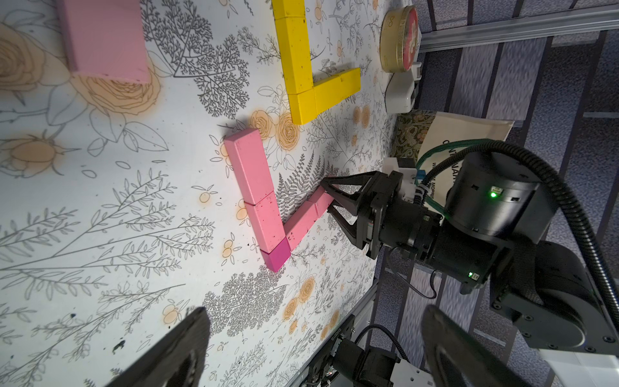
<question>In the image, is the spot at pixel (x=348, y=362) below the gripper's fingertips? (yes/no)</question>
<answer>yes</answer>
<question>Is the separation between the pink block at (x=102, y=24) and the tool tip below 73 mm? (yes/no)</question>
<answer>no</answer>
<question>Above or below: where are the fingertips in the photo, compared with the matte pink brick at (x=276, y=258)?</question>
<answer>below</answer>
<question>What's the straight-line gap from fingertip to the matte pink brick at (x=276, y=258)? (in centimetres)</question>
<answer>15.9</answer>
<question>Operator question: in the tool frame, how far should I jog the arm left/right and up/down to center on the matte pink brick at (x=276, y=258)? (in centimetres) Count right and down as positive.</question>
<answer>[-4.1, 8.7]</answer>
